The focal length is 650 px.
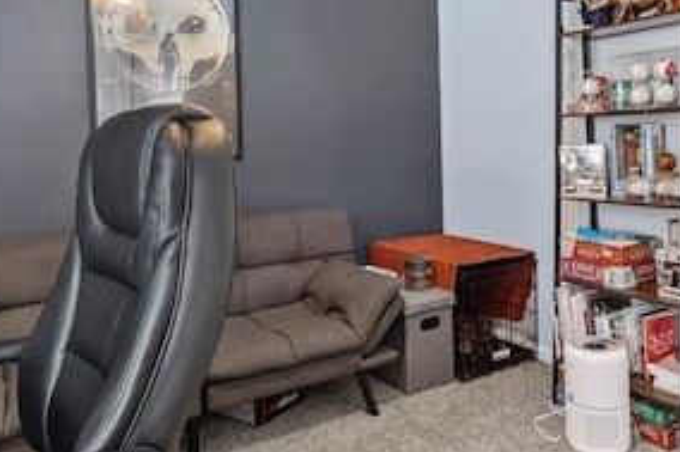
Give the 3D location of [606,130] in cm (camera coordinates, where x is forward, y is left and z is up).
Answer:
(283, -122, 44)

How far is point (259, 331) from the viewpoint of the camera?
2.80m

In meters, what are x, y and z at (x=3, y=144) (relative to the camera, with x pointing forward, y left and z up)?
(2.91, 1.41, 0.36)

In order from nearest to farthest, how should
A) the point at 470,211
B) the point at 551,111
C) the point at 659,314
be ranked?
the point at 659,314, the point at 551,111, the point at 470,211

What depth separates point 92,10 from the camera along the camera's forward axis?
2.96m

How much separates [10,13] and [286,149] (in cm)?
138

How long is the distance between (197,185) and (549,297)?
2.64 meters

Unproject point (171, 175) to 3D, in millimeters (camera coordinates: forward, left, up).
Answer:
(1108, 272, 89)

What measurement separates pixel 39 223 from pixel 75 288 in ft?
5.78

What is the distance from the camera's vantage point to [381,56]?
3677 millimetres

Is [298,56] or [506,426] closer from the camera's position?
[506,426]

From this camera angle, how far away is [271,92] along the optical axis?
11.1 feet

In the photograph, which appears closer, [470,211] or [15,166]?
[15,166]

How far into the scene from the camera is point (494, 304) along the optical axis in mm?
3408

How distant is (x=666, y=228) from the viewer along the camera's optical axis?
259 cm

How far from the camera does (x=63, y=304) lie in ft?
4.72

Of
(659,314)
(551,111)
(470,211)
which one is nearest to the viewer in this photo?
(659,314)

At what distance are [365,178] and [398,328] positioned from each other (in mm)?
1009

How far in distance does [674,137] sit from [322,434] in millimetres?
1872

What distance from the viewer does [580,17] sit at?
9.15ft

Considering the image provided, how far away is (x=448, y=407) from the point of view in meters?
2.93

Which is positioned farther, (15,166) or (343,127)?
(343,127)

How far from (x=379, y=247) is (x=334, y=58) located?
1074 mm
